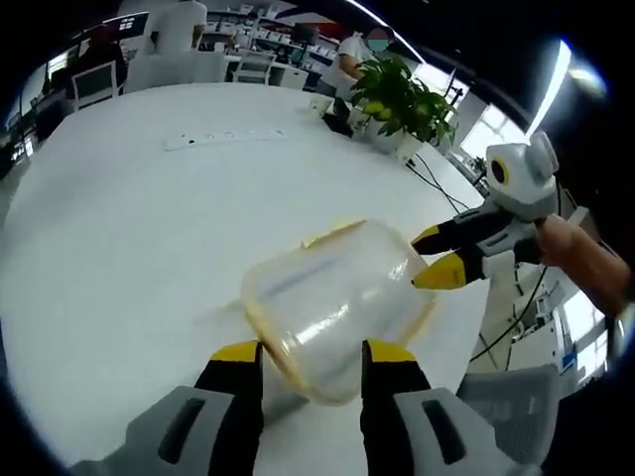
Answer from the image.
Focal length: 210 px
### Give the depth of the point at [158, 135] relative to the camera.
Roughly 28.3 cm

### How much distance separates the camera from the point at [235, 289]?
Roughly 19.0 cm

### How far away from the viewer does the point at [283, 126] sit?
Roughly 46.5 cm

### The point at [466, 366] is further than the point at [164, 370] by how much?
Roughly 11.1 cm

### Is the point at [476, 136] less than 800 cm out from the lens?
Yes

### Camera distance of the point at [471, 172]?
Roughly 219.2 cm

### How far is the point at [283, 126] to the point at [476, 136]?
Roughly 530.2 cm

